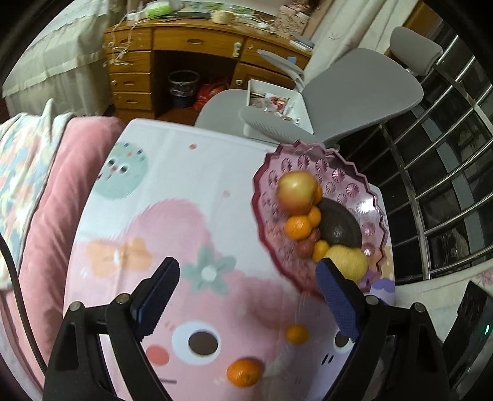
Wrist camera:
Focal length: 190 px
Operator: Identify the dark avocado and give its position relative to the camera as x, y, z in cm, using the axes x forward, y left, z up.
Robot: (27.8, -15.2, -3.0)
